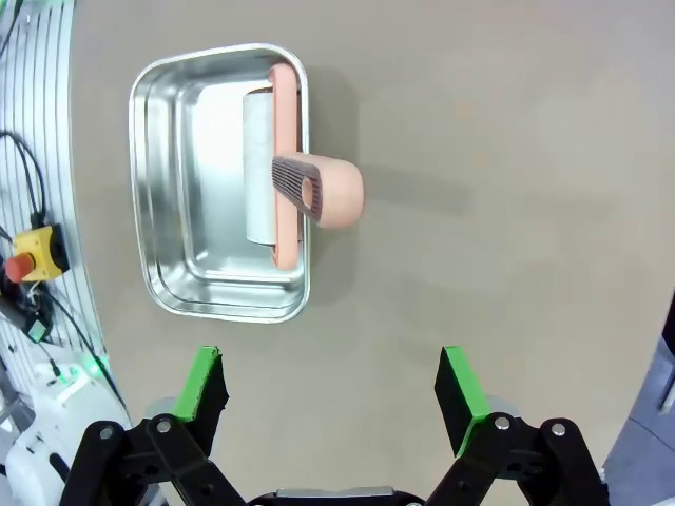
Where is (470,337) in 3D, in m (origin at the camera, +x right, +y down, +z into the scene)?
(0.116, 0.068, 0.317)

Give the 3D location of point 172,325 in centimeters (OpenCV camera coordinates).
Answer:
(-16.0, 6.3, 34.2)

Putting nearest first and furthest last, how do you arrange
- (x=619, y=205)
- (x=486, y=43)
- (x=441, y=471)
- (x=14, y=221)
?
(x=486, y=43) → (x=619, y=205) → (x=441, y=471) → (x=14, y=221)

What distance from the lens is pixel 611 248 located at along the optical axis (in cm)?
27.8

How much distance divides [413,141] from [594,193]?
0.526 feet

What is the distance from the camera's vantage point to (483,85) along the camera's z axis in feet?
0.828

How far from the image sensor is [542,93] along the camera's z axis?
0.248 meters

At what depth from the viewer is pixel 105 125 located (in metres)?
0.287

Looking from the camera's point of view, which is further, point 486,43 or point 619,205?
point 619,205

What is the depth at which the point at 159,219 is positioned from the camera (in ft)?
0.905

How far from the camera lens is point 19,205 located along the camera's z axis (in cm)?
48.8

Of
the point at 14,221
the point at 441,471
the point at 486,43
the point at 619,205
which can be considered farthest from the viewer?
the point at 14,221

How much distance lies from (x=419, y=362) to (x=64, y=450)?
22.14 inches

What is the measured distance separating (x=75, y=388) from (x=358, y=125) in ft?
2.056

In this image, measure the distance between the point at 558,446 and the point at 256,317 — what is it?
21.6cm

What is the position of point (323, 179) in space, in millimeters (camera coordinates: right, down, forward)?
(-5, -27, 127)

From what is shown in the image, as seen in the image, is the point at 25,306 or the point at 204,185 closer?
the point at 204,185

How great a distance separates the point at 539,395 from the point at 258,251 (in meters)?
0.302

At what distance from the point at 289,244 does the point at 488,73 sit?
19.4cm

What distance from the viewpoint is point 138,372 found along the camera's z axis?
0.368 m

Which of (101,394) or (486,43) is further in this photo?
(101,394)

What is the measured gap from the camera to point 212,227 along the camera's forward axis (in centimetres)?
30.6

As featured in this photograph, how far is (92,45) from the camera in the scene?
26.4 centimetres
